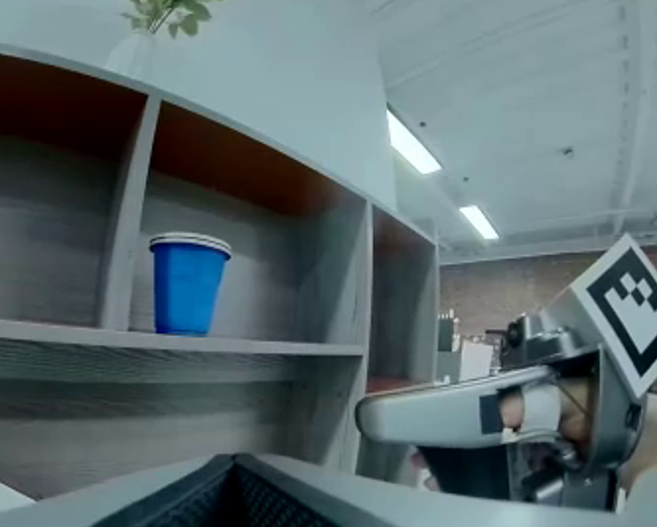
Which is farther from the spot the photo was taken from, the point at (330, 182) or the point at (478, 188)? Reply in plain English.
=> The more distant is the point at (478, 188).
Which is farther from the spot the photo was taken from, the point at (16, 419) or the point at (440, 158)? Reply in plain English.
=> The more distant is the point at (440, 158).
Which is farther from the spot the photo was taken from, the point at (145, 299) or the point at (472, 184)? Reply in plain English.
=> The more distant is the point at (472, 184).
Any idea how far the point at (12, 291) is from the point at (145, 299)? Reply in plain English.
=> Roughly 14.9 centimetres in a straight line.
